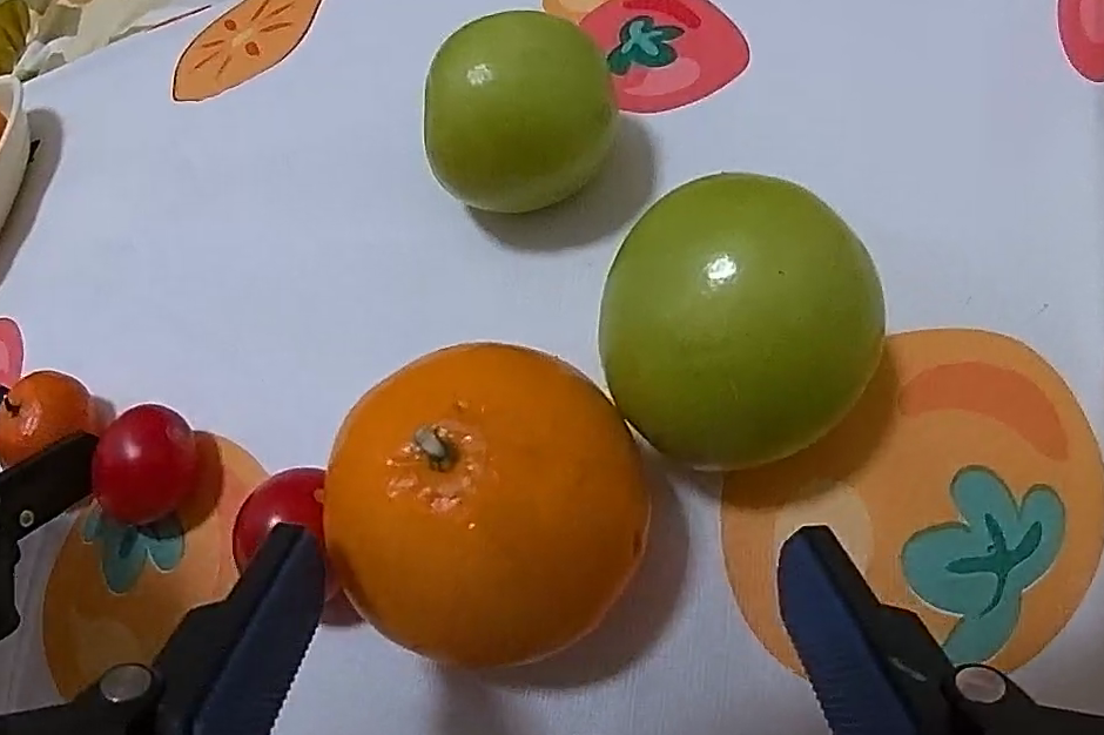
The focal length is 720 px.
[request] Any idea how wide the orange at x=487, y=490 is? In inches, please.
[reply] 2.2 inches
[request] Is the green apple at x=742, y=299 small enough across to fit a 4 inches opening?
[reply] Yes
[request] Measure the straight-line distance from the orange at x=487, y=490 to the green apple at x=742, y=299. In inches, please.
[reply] 2.0 inches
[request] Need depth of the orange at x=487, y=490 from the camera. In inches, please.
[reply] 4.3 inches
